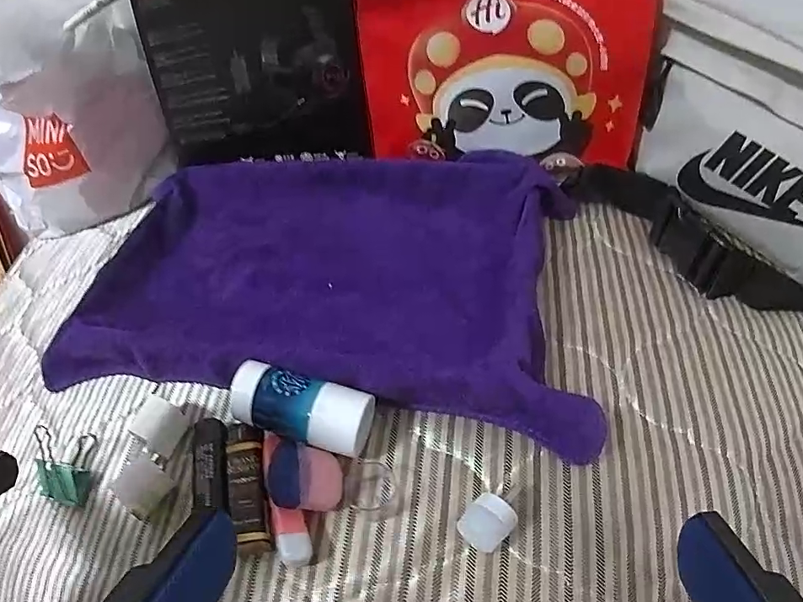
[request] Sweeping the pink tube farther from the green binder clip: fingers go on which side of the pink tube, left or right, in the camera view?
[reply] left
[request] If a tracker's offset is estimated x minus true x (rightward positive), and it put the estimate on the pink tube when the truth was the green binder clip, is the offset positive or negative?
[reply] positive
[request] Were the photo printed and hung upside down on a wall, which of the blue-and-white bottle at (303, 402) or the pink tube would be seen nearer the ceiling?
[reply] the pink tube
